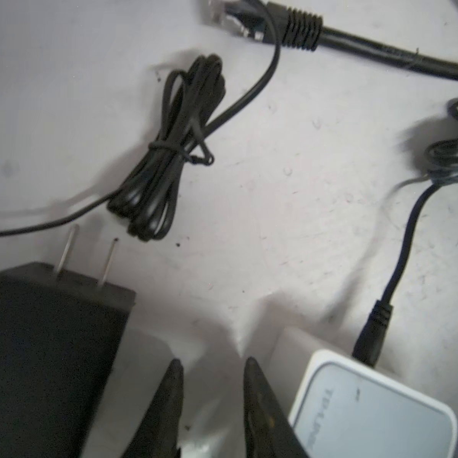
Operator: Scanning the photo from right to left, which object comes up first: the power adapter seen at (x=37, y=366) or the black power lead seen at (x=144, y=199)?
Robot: the black power lead
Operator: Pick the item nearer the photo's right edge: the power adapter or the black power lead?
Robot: the black power lead
